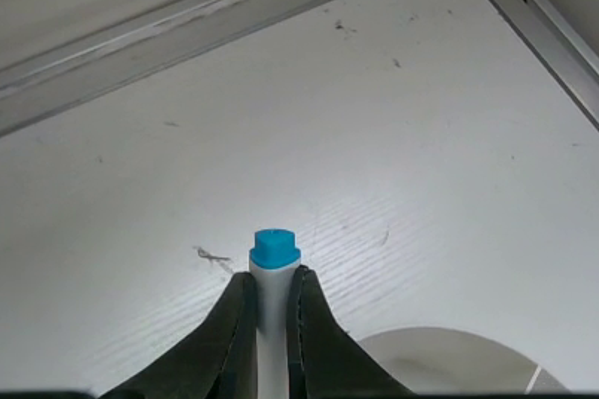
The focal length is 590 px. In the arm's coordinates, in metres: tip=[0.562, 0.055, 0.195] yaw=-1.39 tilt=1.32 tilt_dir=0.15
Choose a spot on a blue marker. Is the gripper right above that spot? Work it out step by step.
Blue marker: at (274, 255)
Where the gripper would land: (278, 284)
Error right in the image ≈ -0.003 m
Error up in the image ≈ 0.001 m
Image right, in the arm's axes = (cos(yaw), sin(yaw)) = (cos(-1.39), sin(-1.39)) = (0.180, -0.984)
Image up, in the arm's axes = (-sin(yaw), cos(yaw)) = (0.984, 0.180)
Move = error right × image right + error up × image up = -0.003 × (0.180, -0.984) + 0.001 × (0.984, 0.180) = (0.000, 0.003) m
Target = tip + move = (0.562, 0.055) + (0.000, 0.003) = (0.562, 0.058) m
Length of the move = √(0.000² + 0.003²) = 0.003 m
Lined up (within 0.02 m)? 0.003 < 0.02, so yes
